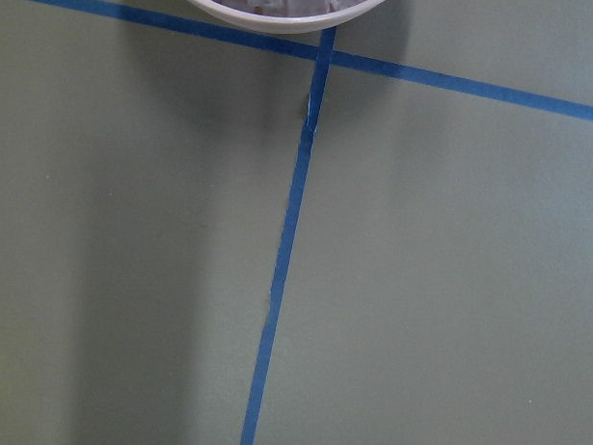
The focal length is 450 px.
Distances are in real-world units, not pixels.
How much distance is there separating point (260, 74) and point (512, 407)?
1.071ft

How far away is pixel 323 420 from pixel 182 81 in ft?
0.914

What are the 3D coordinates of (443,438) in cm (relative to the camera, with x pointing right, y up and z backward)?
(11.7, -17.3, -35.8)

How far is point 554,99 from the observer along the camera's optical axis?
338 millimetres

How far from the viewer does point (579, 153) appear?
0.343 m

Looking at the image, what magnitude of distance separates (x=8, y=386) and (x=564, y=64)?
48.5 centimetres

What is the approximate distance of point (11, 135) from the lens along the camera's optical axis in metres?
0.318

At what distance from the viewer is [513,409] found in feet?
1.178

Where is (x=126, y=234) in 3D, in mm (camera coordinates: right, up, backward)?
(-126, -9, -329)

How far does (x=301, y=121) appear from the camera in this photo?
1.078 feet

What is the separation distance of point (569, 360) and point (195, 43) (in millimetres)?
379

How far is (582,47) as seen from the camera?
335 millimetres

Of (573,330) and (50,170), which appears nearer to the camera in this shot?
(50,170)

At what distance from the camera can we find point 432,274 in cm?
34.5

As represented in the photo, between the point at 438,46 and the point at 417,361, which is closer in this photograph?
the point at 438,46

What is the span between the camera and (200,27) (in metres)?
0.319

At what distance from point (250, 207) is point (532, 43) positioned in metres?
0.243

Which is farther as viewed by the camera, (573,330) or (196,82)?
(573,330)

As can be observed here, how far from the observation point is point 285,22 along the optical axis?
0.768ft

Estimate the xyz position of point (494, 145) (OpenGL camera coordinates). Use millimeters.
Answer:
(149, 58, -338)

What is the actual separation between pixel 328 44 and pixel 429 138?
4.01 inches
